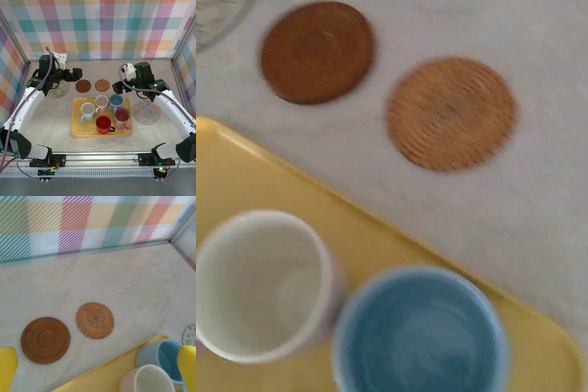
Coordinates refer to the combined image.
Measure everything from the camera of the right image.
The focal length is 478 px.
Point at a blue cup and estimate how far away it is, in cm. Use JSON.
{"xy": [419, 355], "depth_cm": 32.1}
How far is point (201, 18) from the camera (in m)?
0.480
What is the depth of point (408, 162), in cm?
38.7
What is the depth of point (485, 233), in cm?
35.5
